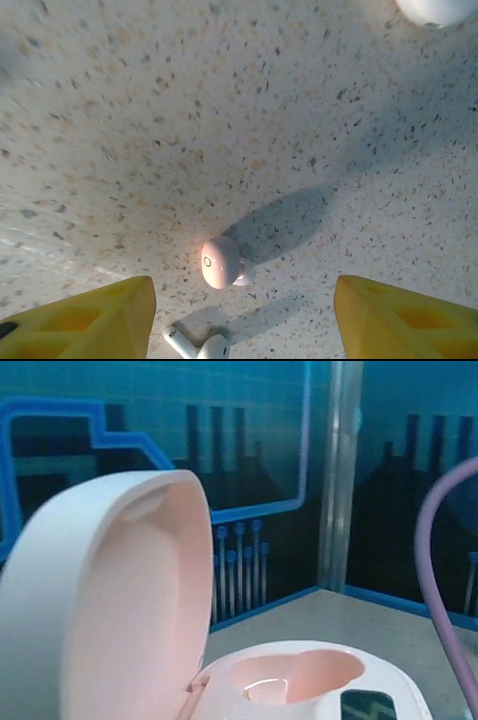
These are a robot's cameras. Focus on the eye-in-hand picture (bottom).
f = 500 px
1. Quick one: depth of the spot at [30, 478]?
~52.3 centimeters
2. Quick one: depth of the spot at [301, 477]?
~83.7 centimeters
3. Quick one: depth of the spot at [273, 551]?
~81.6 centimeters
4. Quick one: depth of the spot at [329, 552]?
~90.3 centimeters
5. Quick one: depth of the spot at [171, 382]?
~62.5 centimeters
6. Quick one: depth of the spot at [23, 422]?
~51.3 centimeters
